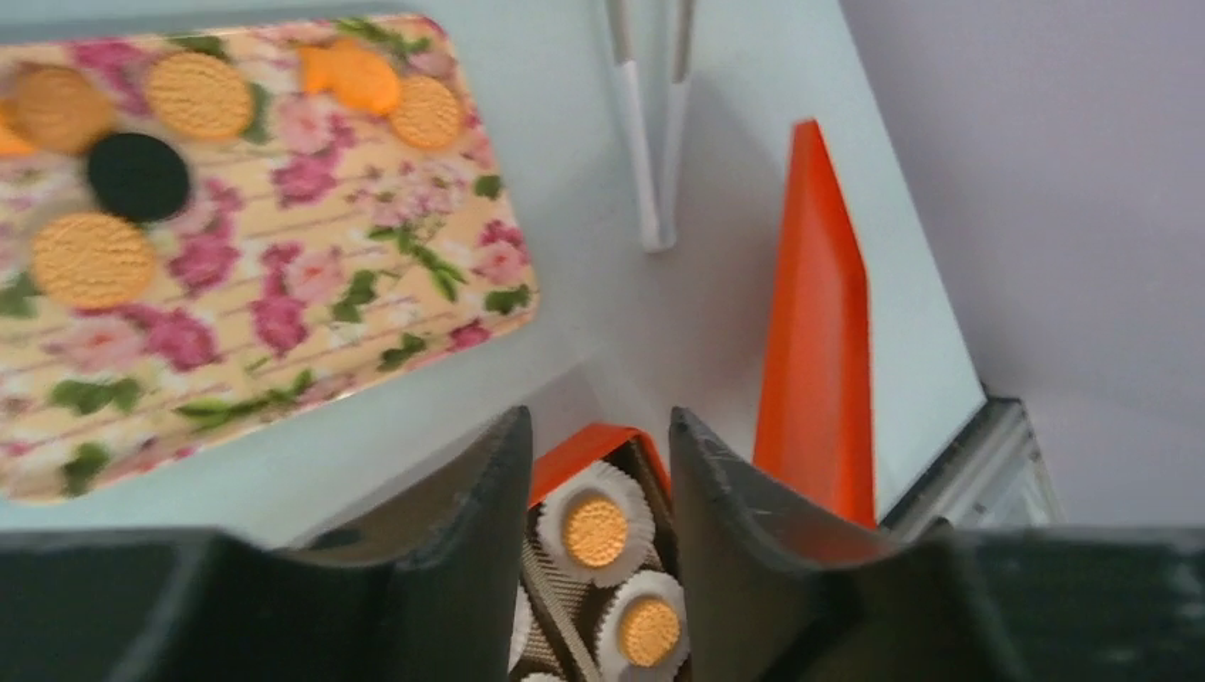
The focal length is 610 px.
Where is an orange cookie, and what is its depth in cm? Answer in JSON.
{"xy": [428, 114], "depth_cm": 38.9}
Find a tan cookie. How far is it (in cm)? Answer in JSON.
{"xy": [198, 91], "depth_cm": 32.7}
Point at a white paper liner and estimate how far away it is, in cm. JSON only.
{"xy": [604, 482], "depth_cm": 43.9}
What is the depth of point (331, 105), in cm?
36.9
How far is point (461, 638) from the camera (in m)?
0.071
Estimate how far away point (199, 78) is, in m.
0.328
